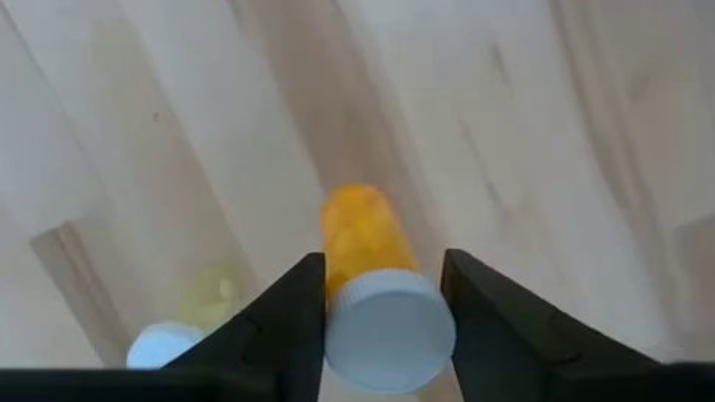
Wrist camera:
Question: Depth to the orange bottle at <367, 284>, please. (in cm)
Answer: About 8.9 cm

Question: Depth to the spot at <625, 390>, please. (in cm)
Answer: About 4.8 cm

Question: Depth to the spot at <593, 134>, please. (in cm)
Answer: About 19.9 cm

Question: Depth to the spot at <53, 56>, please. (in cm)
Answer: About 18.6 cm

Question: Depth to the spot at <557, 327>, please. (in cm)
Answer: About 7.0 cm

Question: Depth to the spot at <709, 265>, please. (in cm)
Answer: About 21.5 cm

